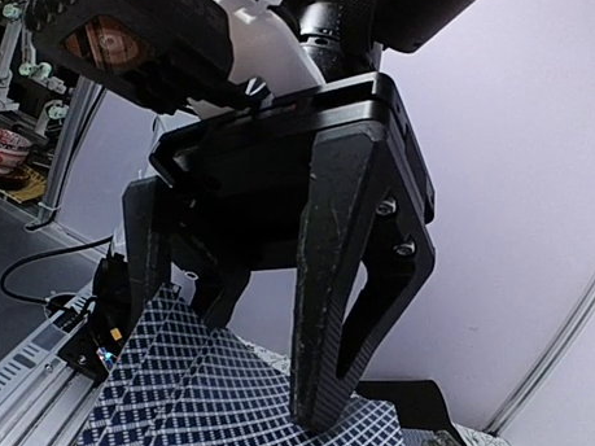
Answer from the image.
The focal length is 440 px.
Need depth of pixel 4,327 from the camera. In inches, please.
18.9 inches.

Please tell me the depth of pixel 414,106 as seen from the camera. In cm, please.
69.1 centimetres.

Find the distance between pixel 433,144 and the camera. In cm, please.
70.5 centimetres.

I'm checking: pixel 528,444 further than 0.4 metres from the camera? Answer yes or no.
Yes.

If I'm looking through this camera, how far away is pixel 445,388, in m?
0.827 metres.

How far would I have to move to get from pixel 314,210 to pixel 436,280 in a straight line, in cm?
70.6 centimetres.

